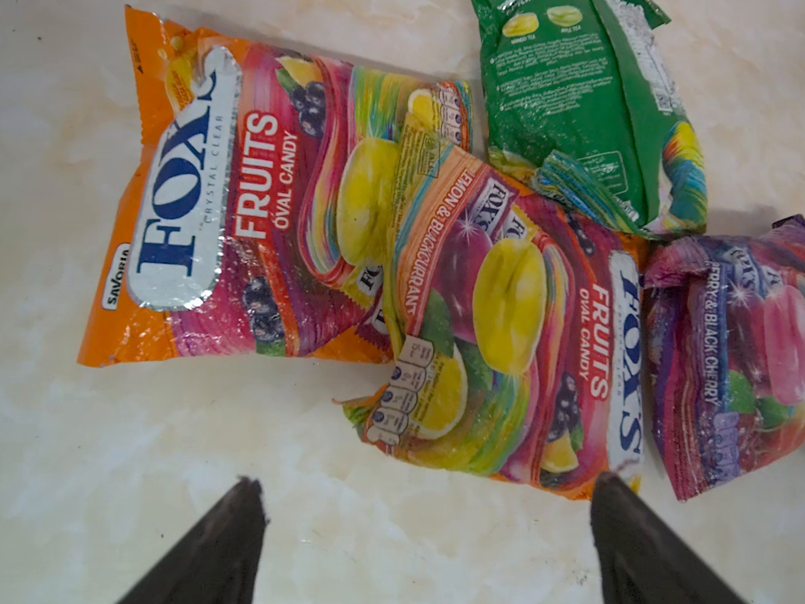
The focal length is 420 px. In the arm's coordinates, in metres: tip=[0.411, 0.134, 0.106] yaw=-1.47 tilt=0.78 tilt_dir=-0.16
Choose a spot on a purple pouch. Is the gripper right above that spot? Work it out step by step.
Purple pouch: at (749, 351)
Where the gripper would land: (375, 451)
Offset right in the image ≈ 0.165 m
Offset up in the image ≈ 0.041 m
Image right, in the arm's axes = (cos(yaw), sin(yaw)) = (cos(-1.47), sin(-1.47)) = (0.101, -0.995)
Image up, in the arm's axes = (-sin(yaw), cos(yaw)) = (0.995, 0.101)
Move = offset right · image right + offset up · image up = 0.165 · (0.101, -0.995) + 0.041 · (0.995, 0.101) = (0.057, -0.160) m
Target = tip + move = (0.411, 0.134) + (0.057, -0.160) = (0.468, -0.026) m
Length of the move = √(0.057² + (-0.160)²) = 0.170 m
Lined up (within 0.02 m)? 0.170 ≥ 0.02, so no
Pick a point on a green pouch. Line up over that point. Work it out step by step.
Green pouch: at (581, 93)
Where the gripper would land: (375, 451)
Offset right in the image ≈ 0.091 m
Offset up in the image ≈ 0.156 m
Image right, in the arm's axes = (cos(yaw), sin(yaw)) = (cos(-1.47), sin(-1.47)) = (0.101, -0.995)
Image up, in the arm's axes = (-sin(yaw), cos(yaw)) = (0.995, 0.101)
Move = offset right · image right + offset up · image up = 0.091 · (0.101, -0.995) + 0.156 · (0.995, 0.101) = (0.164, -0.075) m
Target = tip + move = (0.411, 0.134) + (0.164, -0.075) = (0.575, 0.059) m
Length of the move = √(0.164² + (-0.075)²) = 0.180 m
Lined up to begin with (within 0.02 m)? 0.180 ≥ 0.02, so no
